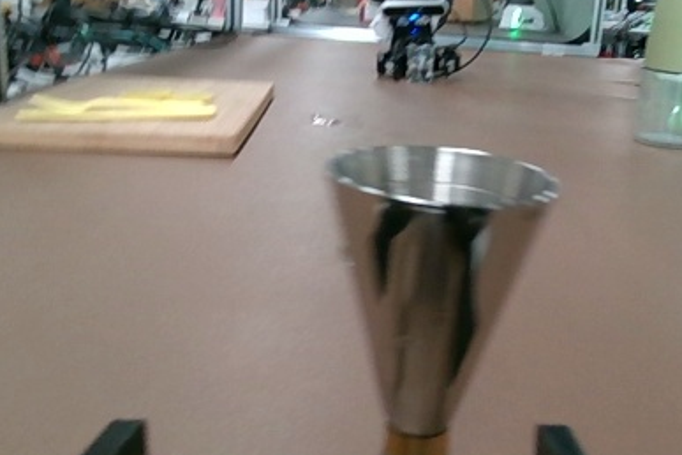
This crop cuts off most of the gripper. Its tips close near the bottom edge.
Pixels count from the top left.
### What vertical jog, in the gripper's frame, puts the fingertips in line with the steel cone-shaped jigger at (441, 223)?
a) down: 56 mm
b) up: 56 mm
b

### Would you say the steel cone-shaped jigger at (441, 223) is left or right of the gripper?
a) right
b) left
a

